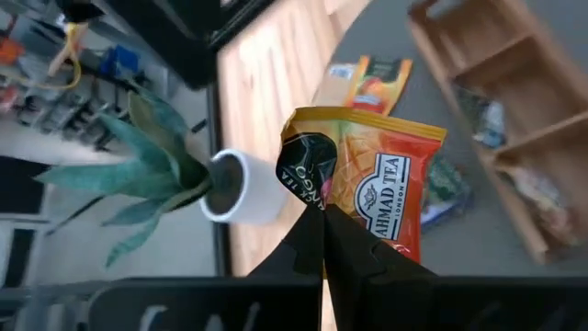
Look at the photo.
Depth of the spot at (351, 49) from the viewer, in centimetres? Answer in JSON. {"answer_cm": 39.2}
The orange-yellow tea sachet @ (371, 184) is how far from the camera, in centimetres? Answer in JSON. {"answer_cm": 11.0}
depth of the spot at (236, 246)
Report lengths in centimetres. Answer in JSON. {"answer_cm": 44.3}
